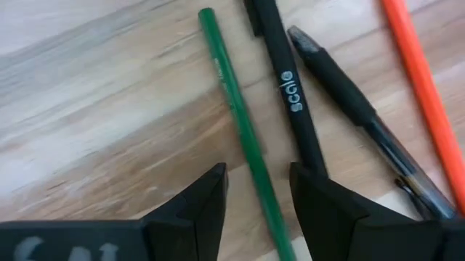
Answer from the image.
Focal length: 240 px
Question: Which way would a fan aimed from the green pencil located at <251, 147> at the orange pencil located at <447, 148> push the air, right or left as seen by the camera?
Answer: right

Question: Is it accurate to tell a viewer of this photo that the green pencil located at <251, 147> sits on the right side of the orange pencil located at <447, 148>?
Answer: no

